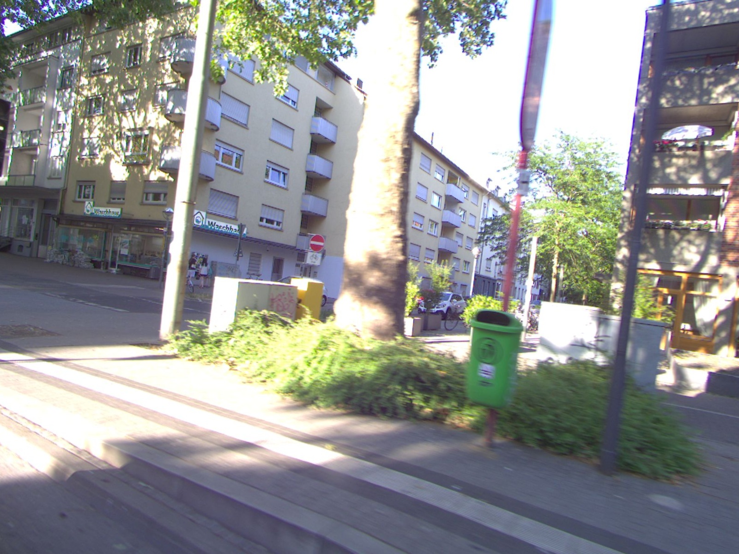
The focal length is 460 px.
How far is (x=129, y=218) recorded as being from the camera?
2752cm

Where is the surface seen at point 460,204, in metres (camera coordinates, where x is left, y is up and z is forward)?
(-10.18, 7.80, 51.03)

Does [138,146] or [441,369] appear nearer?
[441,369]

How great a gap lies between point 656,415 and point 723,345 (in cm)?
1575

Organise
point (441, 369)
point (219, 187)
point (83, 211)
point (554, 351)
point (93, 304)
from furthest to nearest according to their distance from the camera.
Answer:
point (83, 211)
point (219, 187)
point (93, 304)
point (554, 351)
point (441, 369)

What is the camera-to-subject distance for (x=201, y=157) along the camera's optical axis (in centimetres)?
822

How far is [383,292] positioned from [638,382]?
3.63m

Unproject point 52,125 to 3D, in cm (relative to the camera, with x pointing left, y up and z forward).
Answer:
(2264, 1037, 3332)

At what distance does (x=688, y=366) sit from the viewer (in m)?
10.2

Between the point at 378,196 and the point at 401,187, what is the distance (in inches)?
13.2

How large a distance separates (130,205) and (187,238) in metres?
22.6

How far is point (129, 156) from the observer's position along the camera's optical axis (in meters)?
27.8

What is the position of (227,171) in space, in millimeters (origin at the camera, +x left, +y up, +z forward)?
(8411, 5992, 27354)

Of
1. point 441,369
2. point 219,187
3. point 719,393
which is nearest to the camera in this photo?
point 441,369

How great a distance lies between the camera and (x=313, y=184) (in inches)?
1397

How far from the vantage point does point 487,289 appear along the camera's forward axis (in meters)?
62.6

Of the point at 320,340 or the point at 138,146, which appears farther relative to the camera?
the point at 138,146

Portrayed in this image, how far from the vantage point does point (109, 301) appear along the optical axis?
1417 cm

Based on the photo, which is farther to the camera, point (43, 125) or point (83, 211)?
point (43, 125)

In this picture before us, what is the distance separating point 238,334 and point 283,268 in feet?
84.4

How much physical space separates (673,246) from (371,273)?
17424 mm

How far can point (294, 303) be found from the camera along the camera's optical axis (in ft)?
27.0

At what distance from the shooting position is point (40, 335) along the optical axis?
7.41 m
